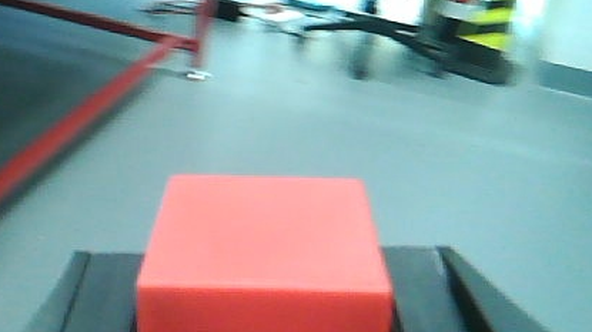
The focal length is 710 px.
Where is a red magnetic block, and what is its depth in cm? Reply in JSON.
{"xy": [264, 295], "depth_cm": 8.8}
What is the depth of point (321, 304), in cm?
8.9
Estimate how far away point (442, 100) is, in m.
3.07
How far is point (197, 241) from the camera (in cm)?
9.6
